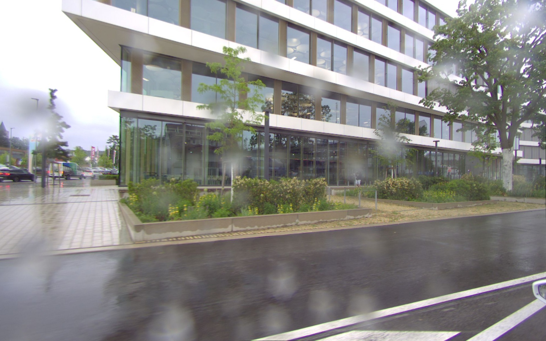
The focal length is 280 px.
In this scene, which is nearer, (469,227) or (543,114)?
(469,227)

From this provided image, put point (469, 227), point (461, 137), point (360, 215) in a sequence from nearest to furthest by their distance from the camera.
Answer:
point (360, 215)
point (469, 227)
point (461, 137)

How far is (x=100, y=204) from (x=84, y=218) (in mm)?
2368

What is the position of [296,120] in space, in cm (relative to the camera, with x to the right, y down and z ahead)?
(194, -461, 2592)

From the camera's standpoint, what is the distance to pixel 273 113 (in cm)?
2470

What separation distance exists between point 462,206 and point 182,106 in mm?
18339

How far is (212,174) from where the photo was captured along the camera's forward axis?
58.3 m

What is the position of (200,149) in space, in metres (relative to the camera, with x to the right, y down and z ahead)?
(-15.12, -4.48, 56.87)

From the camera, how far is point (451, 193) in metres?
13.3

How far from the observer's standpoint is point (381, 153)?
1750 cm

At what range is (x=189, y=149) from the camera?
55.5 meters

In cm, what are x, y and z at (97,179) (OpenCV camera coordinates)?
(-1519, 55, 2397)

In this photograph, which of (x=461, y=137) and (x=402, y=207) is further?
(x=461, y=137)

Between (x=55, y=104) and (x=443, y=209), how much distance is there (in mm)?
28634

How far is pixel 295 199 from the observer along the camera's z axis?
34.5 feet

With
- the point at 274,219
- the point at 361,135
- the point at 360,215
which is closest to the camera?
the point at 274,219

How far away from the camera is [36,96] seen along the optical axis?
28.4 metres

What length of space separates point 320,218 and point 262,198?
7.36ft

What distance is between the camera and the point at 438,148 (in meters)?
40.1

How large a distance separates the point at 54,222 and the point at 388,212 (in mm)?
10031

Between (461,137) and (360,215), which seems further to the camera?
(461,137)

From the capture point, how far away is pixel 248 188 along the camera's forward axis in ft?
30.7

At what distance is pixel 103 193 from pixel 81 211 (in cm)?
535
